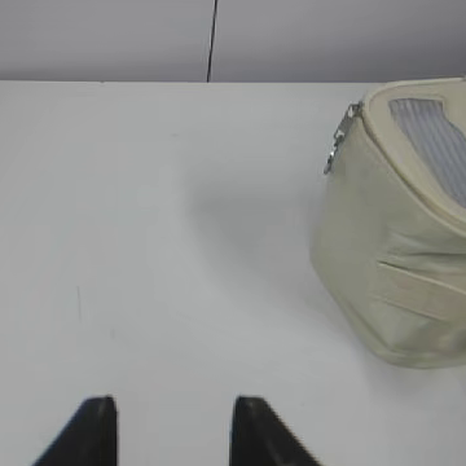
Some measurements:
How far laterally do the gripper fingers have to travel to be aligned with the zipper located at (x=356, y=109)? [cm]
right: 12.6 cm
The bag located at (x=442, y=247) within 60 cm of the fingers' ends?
yes
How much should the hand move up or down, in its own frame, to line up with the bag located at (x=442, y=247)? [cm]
down: 4.6 cm
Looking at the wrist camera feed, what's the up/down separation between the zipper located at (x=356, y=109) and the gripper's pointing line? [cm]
up: 1.8 cm
